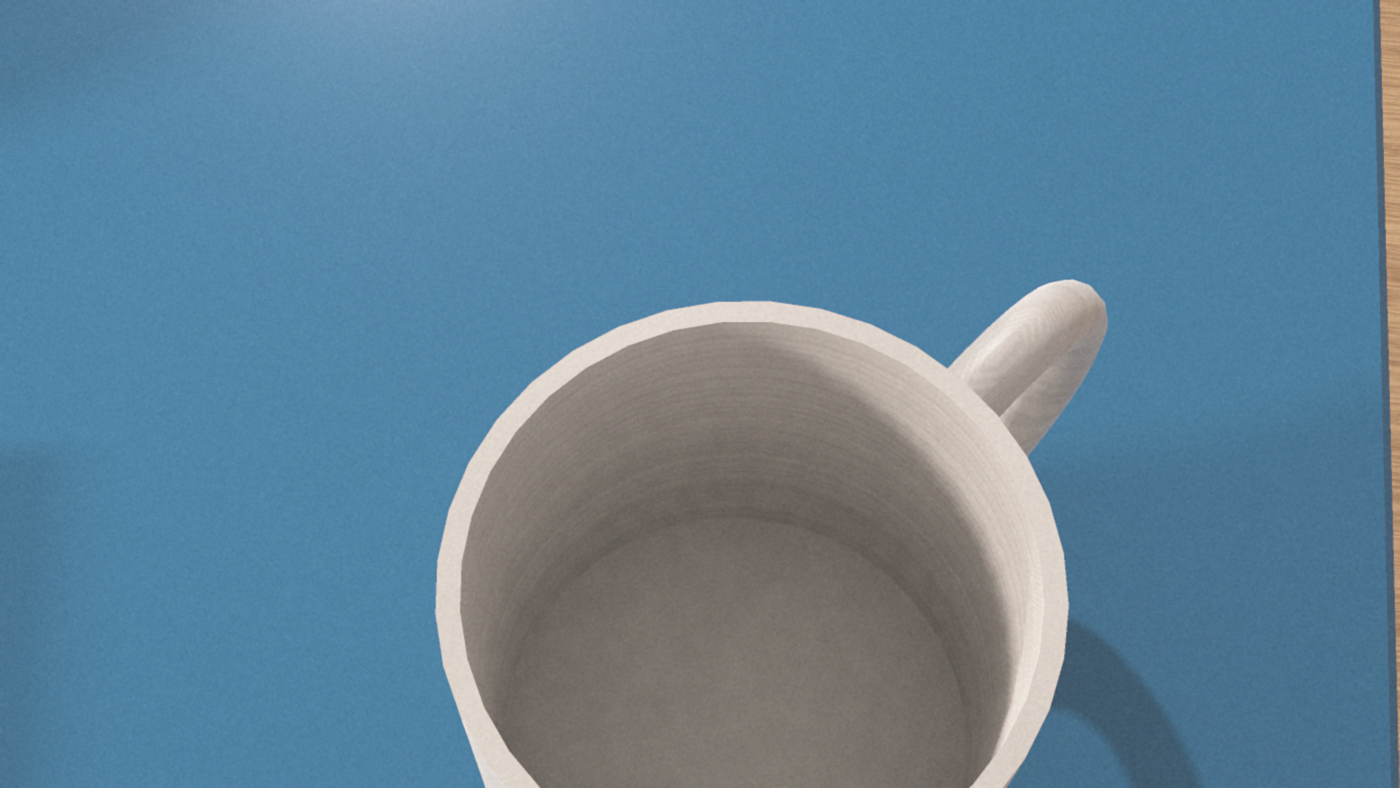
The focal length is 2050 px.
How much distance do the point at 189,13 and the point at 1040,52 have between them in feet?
0.52

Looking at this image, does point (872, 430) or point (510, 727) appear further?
point (510, 727)

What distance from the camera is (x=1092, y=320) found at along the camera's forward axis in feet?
0.95

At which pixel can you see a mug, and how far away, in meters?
(766, 555), 0.334 meters

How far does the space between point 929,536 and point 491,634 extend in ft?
0.22

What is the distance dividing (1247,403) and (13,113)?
22.5cm

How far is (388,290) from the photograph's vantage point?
35.8 cm

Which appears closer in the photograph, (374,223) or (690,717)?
(690,717)

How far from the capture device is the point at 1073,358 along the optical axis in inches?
11.96

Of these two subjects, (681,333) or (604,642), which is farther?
(604,642)

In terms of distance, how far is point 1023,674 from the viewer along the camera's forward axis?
26.5cm

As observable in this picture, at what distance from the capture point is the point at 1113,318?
14.07 inches

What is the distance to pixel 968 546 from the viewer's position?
29.2cm

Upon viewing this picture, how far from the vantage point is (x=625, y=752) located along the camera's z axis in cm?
32.1

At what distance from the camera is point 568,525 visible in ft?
1.01

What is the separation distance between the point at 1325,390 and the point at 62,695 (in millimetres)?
216

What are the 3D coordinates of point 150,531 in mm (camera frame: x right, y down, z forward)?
(-91, 23, 339)

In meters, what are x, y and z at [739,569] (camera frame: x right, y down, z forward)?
(0.006, 0.028, 0.333)
